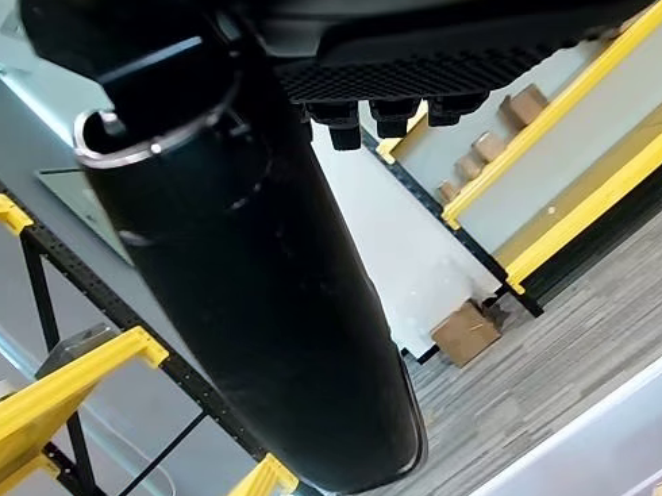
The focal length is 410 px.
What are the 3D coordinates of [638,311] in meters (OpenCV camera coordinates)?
(0.872, 0.180, 1.119)

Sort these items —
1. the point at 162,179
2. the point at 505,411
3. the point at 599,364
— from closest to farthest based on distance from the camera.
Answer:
the point at 162,179 < the point at 599,364 < the point at 505,411

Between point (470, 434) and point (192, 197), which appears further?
point (470, 434)

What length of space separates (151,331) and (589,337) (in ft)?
4.045

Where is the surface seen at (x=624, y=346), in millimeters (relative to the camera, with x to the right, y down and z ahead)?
(795, 267, 1070)

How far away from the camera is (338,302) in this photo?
6.3 centimetres

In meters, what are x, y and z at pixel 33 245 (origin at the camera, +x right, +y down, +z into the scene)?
(-0.654, -0.006, 0.938)

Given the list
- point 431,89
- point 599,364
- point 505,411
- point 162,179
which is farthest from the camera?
point 505,411

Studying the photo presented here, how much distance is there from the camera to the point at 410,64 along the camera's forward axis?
0.214 feet

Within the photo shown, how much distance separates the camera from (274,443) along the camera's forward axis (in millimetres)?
75

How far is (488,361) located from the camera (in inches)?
65.26

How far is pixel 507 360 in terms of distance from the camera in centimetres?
153.9

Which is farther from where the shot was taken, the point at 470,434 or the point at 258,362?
the point at 470,434

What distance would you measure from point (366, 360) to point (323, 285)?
17 mm

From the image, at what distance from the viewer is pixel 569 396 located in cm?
111.6

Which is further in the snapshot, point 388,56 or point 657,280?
point 657,280

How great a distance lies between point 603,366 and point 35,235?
1435 mm

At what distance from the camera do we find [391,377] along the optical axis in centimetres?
7.4

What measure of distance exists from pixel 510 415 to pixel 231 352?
4.779 ft

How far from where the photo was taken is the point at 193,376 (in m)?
0.938

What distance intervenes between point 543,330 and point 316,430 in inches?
63.93

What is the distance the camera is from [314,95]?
7.5 cm

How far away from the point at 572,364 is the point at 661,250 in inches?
17.79
